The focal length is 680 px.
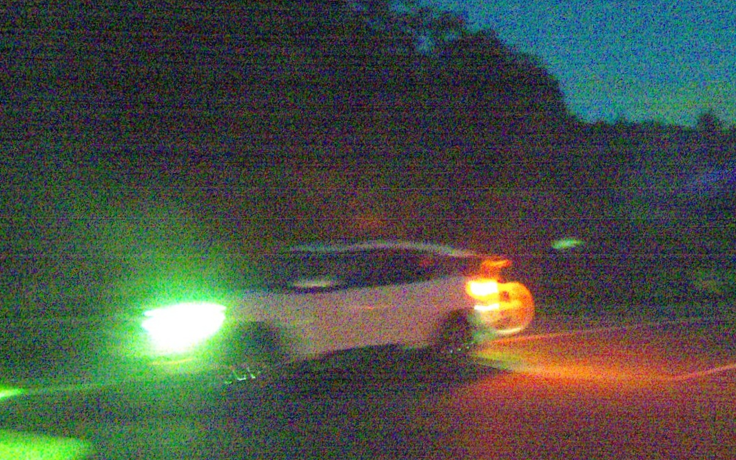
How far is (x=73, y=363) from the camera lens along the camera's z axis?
30.9 ft

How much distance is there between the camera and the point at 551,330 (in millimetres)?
13043

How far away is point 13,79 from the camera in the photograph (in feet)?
72.4

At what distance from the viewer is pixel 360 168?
2780 cm

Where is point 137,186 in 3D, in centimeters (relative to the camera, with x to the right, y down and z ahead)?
(-583, -106, 1801)

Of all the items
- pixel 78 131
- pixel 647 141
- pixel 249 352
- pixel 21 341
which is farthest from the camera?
pixel 647 141

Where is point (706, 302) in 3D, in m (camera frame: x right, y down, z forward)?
(10.40, 2.15, 20.15)

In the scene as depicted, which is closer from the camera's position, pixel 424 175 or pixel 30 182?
pixel 30 182

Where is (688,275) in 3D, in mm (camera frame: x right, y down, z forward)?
(12205, 1662, 25066)

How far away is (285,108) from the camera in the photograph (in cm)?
2537

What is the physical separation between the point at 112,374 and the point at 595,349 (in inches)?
271

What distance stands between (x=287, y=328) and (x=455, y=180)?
62.9ft

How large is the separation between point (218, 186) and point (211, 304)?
518 inches

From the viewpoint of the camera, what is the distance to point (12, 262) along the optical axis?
543 inches

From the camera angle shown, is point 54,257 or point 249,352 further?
point 54,257

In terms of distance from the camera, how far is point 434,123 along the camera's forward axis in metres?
30.9

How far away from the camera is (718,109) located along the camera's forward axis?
6275 cm

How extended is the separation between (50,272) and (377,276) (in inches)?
331

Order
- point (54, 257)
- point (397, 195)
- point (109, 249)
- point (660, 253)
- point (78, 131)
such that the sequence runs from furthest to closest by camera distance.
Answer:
1. point (660, 253)
2. point (397, 195)
3. point (78, 131)
4. point (109, 249)
5. point (54, 257)

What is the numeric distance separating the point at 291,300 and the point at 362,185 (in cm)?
1601

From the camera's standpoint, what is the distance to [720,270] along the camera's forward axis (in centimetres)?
2630

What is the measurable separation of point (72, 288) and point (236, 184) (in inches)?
295
